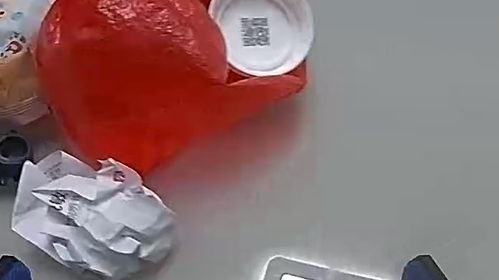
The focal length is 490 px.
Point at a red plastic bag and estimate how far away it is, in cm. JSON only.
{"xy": [126, 42], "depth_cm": 14.5}
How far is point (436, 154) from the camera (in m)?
0.178
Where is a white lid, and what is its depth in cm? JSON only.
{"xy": [263, 33], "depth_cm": 17.7}
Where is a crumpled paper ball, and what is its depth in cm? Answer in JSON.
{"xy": [94, 216], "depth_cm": 14.6}
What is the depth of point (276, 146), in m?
0.186
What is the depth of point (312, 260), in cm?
15.6
